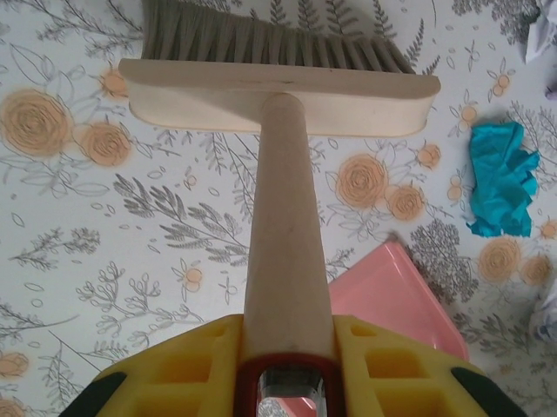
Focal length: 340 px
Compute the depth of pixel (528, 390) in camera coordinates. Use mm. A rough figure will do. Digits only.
324

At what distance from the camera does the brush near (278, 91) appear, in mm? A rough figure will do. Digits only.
147

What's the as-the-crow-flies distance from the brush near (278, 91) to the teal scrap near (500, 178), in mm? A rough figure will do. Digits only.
186

